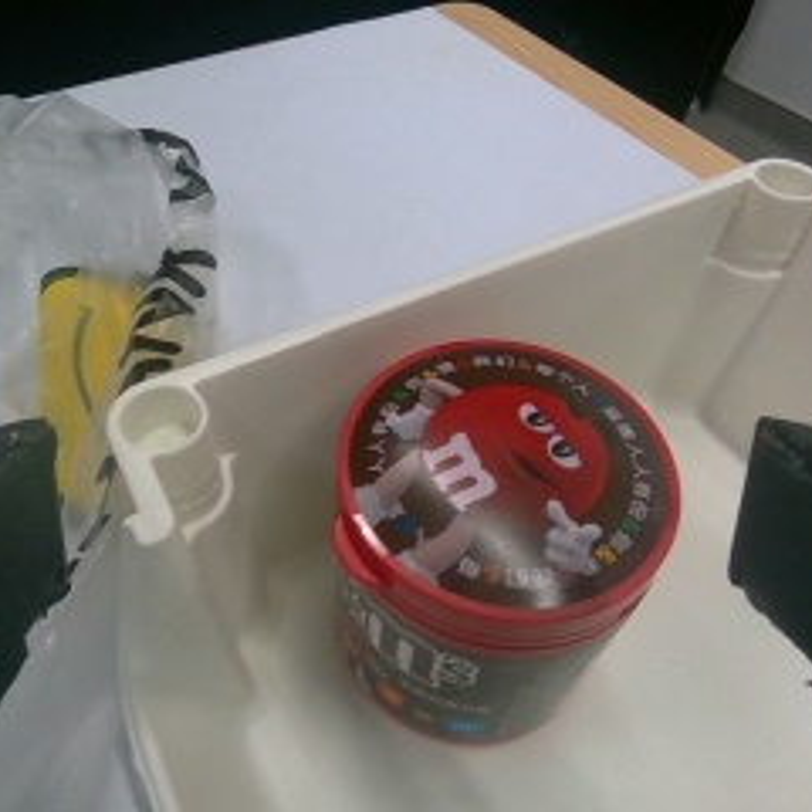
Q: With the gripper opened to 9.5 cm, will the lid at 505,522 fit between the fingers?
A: Yes.
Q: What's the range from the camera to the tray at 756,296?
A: 21.0 cm or so.
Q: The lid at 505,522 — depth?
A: 12.8 cm from the camera.
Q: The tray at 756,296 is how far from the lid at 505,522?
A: Best guess: 13.3 cm.
